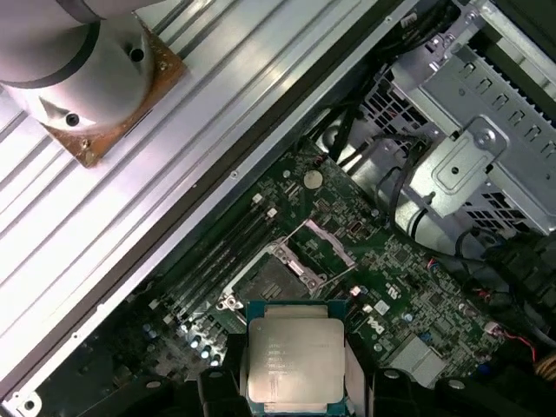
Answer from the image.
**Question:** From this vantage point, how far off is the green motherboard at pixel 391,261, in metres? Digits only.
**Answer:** 0.361

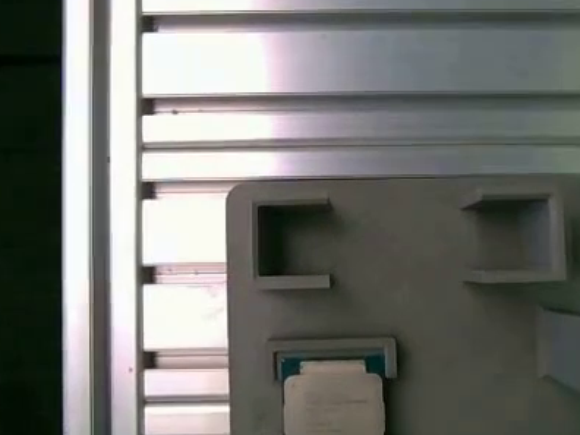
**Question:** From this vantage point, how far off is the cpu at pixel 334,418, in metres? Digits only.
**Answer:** 0.246

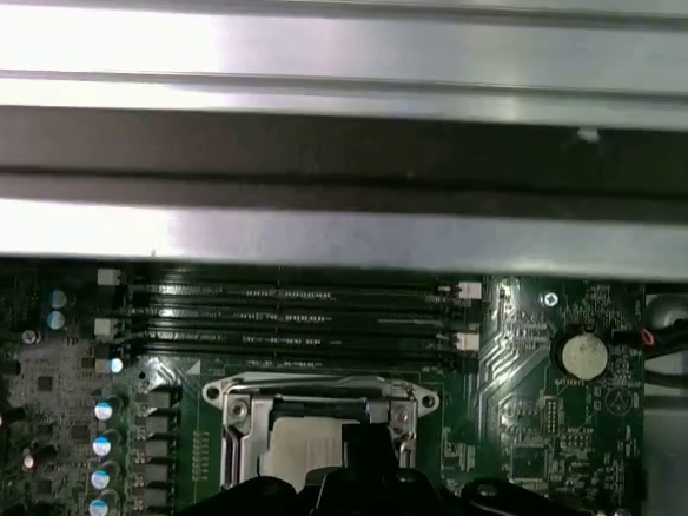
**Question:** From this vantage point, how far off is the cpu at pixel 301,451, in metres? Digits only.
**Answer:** 0.195

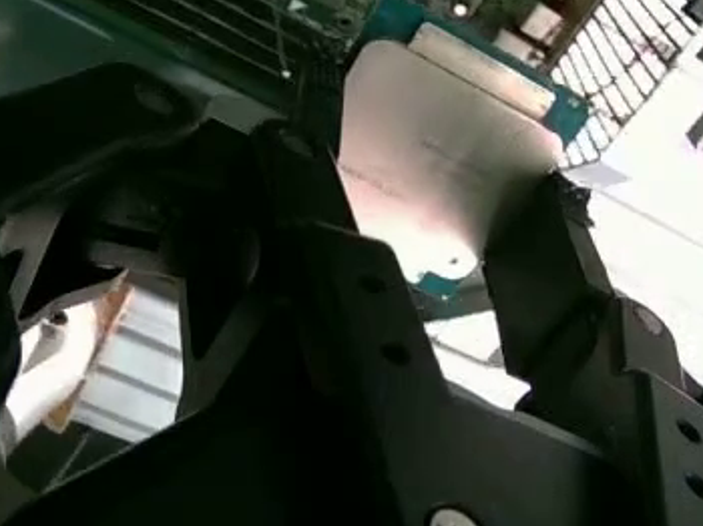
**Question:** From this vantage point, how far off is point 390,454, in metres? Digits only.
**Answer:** 0.068

